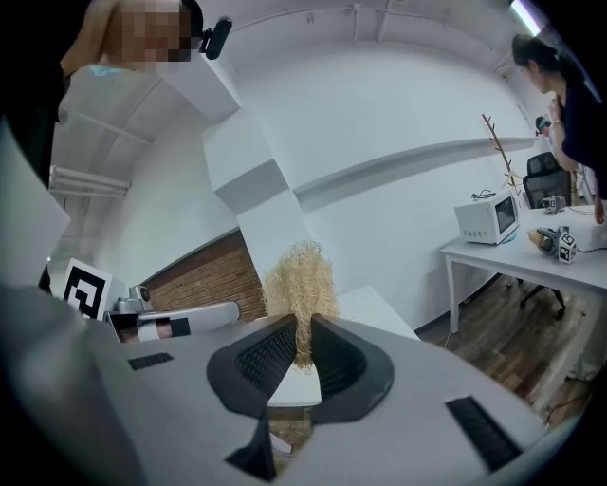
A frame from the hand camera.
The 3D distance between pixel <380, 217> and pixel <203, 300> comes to 1663 millimetres.
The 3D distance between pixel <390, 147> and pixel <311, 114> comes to 564 millimetres.
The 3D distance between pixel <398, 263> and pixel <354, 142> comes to 860 millimetres.
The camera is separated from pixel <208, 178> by 903 millimetres.
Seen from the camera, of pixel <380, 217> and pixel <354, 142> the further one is pixel <380, 217>.
